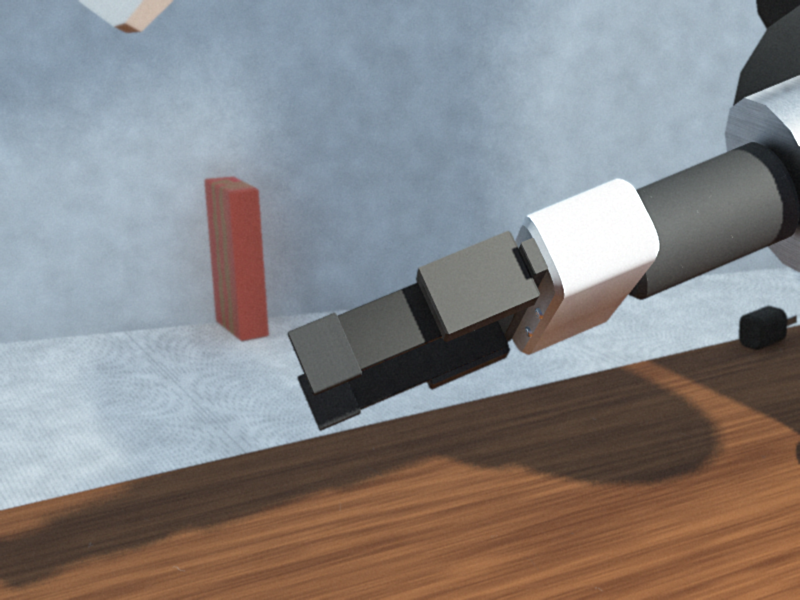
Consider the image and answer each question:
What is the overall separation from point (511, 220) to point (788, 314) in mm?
664

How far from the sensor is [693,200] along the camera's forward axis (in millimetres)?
564

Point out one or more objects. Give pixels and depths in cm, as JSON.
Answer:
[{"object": "plug", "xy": [764, 327], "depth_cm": 100.2}]

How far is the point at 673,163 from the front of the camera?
3187mm

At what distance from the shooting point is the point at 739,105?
23.27 inches

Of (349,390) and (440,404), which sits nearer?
(349,390)

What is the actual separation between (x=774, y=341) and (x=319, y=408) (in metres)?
0.524

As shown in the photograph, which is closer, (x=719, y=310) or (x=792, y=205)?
(x=792, y=205)

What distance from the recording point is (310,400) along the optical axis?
602 millimetres

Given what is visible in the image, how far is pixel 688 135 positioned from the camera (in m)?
3.174

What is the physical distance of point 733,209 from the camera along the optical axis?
0.564 m

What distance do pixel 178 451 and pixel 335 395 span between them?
1.843 metres

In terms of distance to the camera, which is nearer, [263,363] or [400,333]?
[400,333]

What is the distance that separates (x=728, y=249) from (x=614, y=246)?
8.0 centimetres

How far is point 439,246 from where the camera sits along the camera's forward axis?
313.3 cm

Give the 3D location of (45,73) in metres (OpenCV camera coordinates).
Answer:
(-0.755, -0.482, 2.845)

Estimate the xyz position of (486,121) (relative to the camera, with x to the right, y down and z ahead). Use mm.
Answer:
(198, -409, 3067)

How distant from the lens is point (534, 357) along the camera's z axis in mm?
2785
